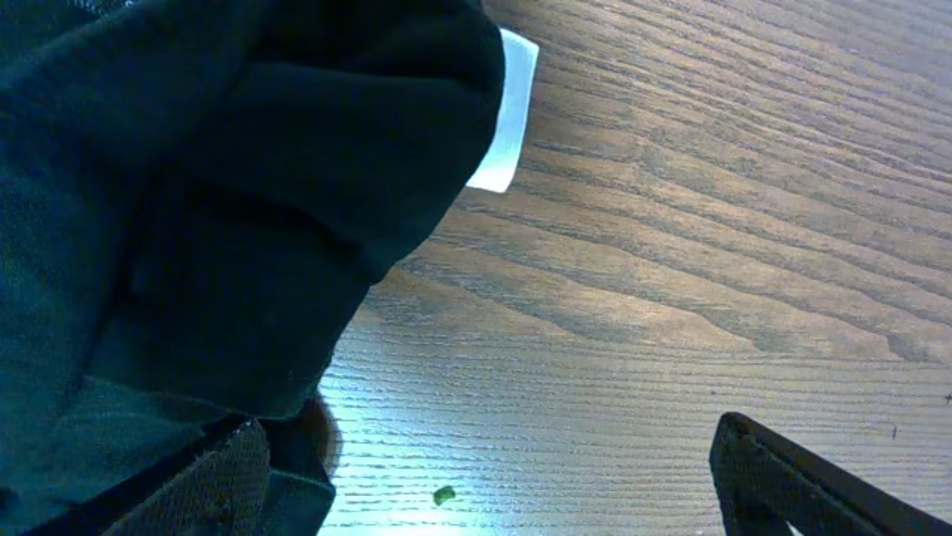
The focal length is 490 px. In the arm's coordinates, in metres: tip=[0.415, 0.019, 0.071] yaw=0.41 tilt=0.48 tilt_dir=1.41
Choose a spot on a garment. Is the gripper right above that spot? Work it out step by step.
Garment: at (246, 139)
Going straight down, the gripper lands at: (415, 350)
Error right in the image: about -0.048 m
Error up in the image: about 0.063 m
Image right, in the arm's axes = (cos(yaw), sin(yaw)) = (cos(0.41), sin(0.41)) = (0.917, 0.399)
Image up, in the arm's axes = (-sin(yaw), cos(yaw)) = (-0.399, 0.917)
Move = error right * image right + error up * image up = -0.048 * (0.917, 0.399) + 0.063 * (-0.399, 0.917) = (-0.069, 0.039) m
Goal = tip + move = (0.415, 0.019) + (-0.069, 0.039) = (0.346, 0.058) m
Distance to move = sqrt((-0.069)^2 + 0.039^2) = 0.079 m
Lined up (within 0.02 m)? 0.079 >= 0.02, so no
